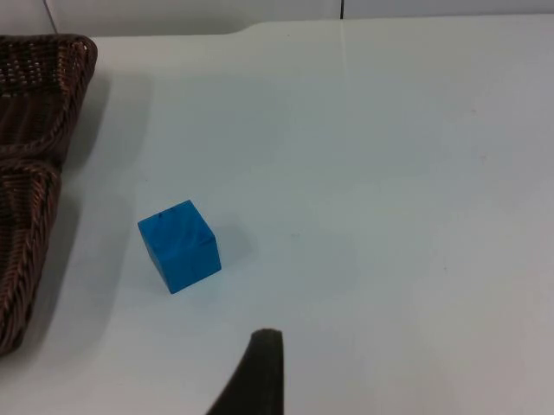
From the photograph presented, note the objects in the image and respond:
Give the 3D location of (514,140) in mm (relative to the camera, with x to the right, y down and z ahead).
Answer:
(251, -86, 560)

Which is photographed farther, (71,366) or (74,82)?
(74,82)

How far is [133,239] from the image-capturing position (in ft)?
1.612

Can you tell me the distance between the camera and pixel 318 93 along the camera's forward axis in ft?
2.039

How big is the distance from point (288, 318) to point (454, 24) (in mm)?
492

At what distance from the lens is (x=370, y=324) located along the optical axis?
428 mm

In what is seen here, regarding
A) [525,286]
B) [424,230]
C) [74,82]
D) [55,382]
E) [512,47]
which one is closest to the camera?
[55,382]

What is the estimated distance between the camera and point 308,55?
670 millimetres

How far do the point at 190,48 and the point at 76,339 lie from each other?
41.6cm

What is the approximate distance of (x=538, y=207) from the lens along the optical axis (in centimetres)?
50.0

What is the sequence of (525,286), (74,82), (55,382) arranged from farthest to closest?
(74,82)
(525,286)
(55,382)

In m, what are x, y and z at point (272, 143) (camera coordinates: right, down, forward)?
(-0.004, -0.085, 0.569)

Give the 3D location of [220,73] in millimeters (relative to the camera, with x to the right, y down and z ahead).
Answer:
(-69, -185, 653)

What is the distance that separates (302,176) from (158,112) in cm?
19.4

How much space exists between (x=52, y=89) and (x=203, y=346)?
0.374 m

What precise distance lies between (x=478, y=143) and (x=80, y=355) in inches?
17.11

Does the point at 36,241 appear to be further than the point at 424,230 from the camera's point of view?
No

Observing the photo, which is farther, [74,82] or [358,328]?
[74,82]

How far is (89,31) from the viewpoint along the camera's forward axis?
29.10 inches

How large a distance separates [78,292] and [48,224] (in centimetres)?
6.6

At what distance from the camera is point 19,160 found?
0.468 m

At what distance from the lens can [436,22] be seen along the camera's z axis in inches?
27.94

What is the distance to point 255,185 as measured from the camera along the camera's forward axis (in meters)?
0.530
